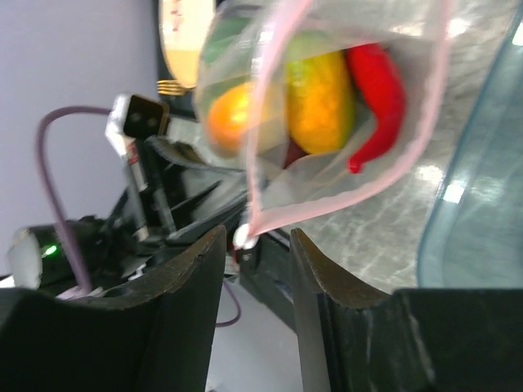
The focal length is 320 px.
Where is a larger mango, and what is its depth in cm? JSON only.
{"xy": [320, 93], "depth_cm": 25.7}
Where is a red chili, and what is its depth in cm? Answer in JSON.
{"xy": [374, 73], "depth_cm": 24.1}
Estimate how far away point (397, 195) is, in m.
0.306
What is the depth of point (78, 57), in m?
0.584
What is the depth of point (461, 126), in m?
0.251
